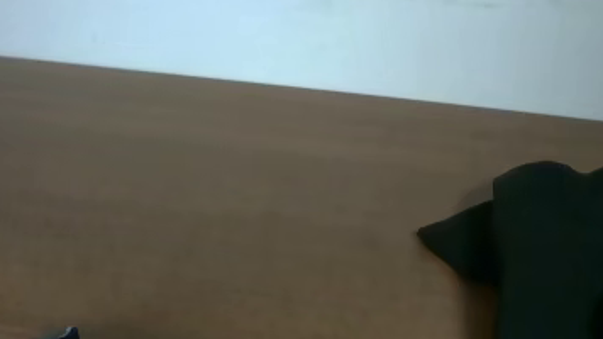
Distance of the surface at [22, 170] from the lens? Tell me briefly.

I'd estimate 46.9 cm.

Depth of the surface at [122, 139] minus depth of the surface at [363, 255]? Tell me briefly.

The surface at [122, 139] is farther by 13.3 cm.

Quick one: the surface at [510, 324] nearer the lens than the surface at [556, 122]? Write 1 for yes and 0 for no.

1

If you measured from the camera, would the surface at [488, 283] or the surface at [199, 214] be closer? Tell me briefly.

Should be the surface at [488, 283].

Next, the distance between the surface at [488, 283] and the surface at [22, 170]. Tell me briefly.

It comes to 37.8 cm.

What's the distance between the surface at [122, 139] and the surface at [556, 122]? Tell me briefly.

It comes to 44.9 cm.

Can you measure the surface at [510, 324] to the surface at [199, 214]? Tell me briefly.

Approximately 23.7 cm.

